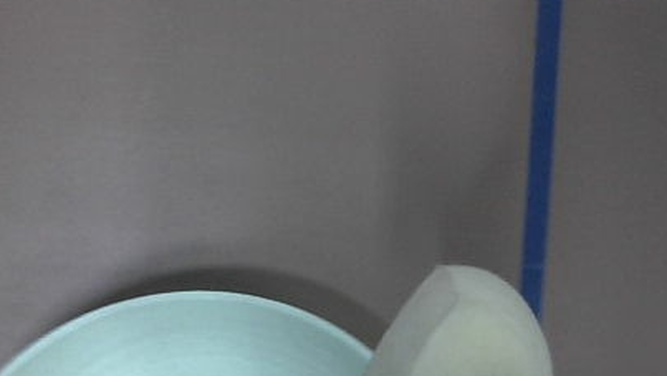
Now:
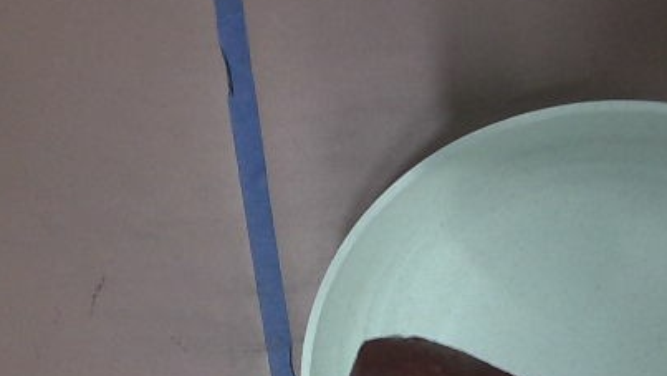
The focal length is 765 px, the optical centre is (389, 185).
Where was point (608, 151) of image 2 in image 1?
[223, 330]
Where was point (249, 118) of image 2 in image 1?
out of view
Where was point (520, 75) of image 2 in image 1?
[166, 259]
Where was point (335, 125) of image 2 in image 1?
[3, 277]
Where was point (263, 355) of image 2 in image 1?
out of view
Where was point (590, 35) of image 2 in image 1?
[224, 236]
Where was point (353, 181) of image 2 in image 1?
[11, 328]
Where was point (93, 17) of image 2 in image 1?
out of view
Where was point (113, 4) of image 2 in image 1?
out of view
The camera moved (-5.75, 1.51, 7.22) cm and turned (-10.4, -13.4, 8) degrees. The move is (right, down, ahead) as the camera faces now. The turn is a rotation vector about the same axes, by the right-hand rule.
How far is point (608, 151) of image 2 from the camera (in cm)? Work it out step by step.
Same point in image 1: (223, 330)
Lens distortion: small
Corrected for the turn = (223, 330) rotated by (10.4, 13.4, -8) degrees = (417, 196)
Parallax in x = 417 - 608 = -191 px
Pixels from centre = 417 - 389 = 28 px
Depth = (focal length · move right - pixels from centre · move ahead) / parallax = (765 · (-5.75) - 28 · 7.22) / (-191) = (-4398.75 - 202.16) / (-191) = -4600.91 / (-191) = 24.1 cm
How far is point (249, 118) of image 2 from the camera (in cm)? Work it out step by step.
Same point in image 1: out of view, so can't triangulate
Depth ≈ 26.6 cm
